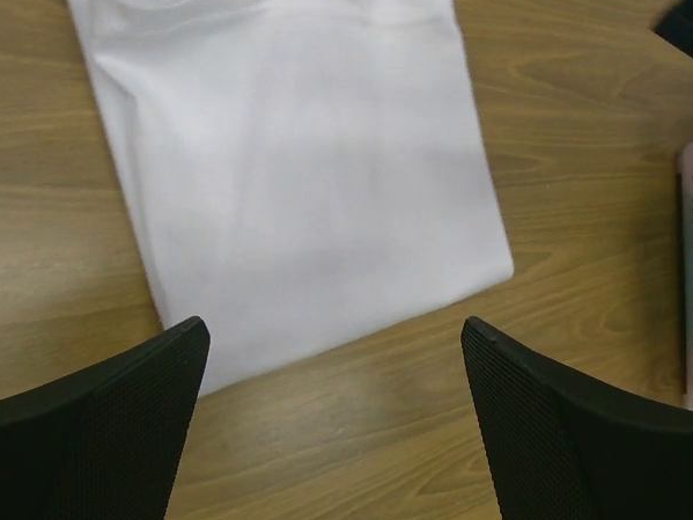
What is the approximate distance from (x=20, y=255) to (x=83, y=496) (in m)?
0.151

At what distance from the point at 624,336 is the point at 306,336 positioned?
30.3 centimetres

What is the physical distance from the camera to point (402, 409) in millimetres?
279

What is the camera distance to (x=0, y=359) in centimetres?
18.8

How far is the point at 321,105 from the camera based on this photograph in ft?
0.871

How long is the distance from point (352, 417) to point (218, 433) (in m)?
0.077

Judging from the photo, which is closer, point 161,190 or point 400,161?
point 161,190

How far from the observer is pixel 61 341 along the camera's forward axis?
0.198 metres

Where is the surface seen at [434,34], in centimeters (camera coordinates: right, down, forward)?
(6.0, -15.3, 30.9)

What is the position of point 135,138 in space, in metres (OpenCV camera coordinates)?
(-0.101, -0.058, 0.217)

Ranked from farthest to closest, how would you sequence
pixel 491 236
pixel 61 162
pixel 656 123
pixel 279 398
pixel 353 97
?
pixel 656 123 → pixel 491 236 → pixel 353 97 → pixel 279 398 → pixel 61 162

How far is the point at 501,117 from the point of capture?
336 millimetres

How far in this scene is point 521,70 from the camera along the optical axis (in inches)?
13.76

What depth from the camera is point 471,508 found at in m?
0.300

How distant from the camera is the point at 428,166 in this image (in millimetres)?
299

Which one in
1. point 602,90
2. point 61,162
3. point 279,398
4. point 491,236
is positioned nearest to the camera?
point 61,162

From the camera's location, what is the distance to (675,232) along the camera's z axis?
1.446 ft

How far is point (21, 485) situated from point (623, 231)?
1.473 ft

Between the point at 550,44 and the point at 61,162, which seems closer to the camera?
the point at 61,162

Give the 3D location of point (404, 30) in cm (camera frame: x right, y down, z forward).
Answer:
(3.8, -15.0, 29.7)

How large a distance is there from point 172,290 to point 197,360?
0.091 meters

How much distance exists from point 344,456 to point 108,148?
204 mm

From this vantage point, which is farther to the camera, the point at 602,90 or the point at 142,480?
the point at 602,90
